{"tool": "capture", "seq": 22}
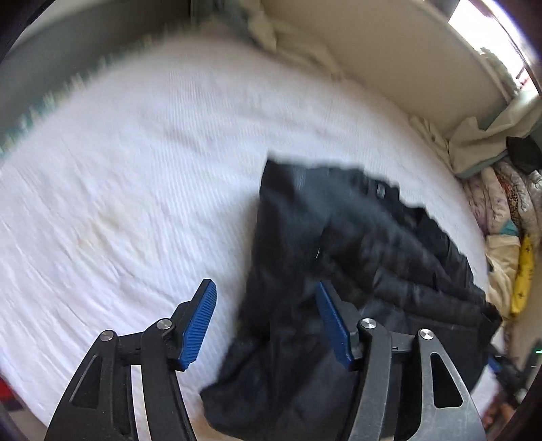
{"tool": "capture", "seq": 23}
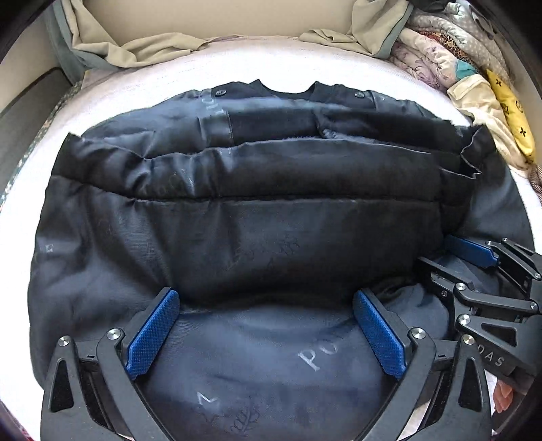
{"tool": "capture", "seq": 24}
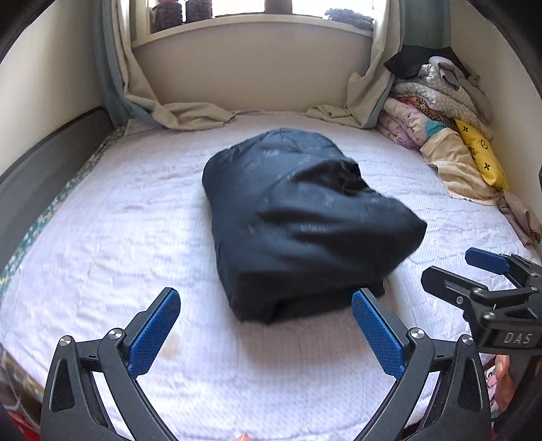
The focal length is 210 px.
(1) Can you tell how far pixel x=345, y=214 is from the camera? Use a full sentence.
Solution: From the lens, pixel x=345, y=214 is about 20.7cm away.
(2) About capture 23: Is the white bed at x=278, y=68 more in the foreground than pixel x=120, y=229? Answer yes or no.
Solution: no
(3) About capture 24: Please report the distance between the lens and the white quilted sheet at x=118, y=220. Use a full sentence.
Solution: The camera sees the white quilted sheet at x=118, y=220 at a depth of 38.6cm.
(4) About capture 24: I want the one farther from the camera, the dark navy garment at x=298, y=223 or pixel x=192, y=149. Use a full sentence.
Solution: Of the dark navy garment at x=298, y=223 and pixel x=192, y=149, the more distant from the viewpoint is pixel x=192, y=149.
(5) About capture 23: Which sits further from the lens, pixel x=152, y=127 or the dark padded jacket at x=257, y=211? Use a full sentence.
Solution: Seen from the camera, of the dark padded jacket at x=257, y=211 and pixel x=152, y=127 the further one is pixel x=152, y=127.
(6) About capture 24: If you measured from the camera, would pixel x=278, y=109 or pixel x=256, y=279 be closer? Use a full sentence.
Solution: Pixel x=278, y=109 and pixel x=256, y=279 differ in depth, and the closer of them is pixel x=256, y=279.
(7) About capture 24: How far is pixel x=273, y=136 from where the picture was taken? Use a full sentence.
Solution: Pixel x=273, y=136 is at a depth of 37.6cm.
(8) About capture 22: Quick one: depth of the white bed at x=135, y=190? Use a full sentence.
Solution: The image puts the white bed at x=135, y=190 at a depth of 22.7cm.
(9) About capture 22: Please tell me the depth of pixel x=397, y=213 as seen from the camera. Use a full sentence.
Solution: Pixel x=397, y=213 appears at a camera distance of 30.5cm.
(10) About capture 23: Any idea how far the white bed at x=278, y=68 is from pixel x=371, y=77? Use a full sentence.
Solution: The direct distance between the white bed at x=278, y=68 and pixel x=371, y=77 works out to 23.2cm.
